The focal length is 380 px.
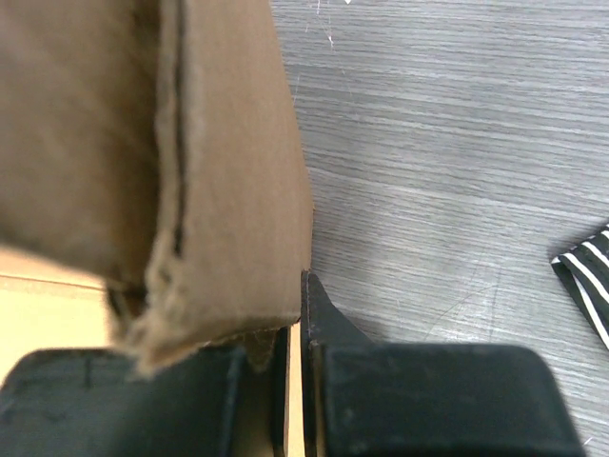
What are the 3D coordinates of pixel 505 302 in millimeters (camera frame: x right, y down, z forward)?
(104, 35, 186)

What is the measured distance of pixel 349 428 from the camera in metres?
0.036

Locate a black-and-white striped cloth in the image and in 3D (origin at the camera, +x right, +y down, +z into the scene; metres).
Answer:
(589, 287), at (0.131, 0.024, 0.167)

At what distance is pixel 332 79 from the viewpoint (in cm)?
20.0

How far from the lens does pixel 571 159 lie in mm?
177

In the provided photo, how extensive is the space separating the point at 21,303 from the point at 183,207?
21.8 cm

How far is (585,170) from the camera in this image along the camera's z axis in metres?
0.176

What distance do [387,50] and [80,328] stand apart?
230 millimetres

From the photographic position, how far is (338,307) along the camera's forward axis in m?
0.205

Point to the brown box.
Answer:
(220, 190)

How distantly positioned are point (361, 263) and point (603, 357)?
12.3 centimetres

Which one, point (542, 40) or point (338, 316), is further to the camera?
point (542, 40)

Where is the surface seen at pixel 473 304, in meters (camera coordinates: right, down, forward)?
(0.089, 0.036, 0.190)

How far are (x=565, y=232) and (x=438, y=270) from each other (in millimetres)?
62

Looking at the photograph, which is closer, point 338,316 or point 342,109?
point 338,316

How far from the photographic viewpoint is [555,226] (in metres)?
0.180

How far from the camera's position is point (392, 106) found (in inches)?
7.64

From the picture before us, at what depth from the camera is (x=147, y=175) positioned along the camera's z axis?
0.063 metres

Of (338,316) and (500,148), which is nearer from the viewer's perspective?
(338,316)
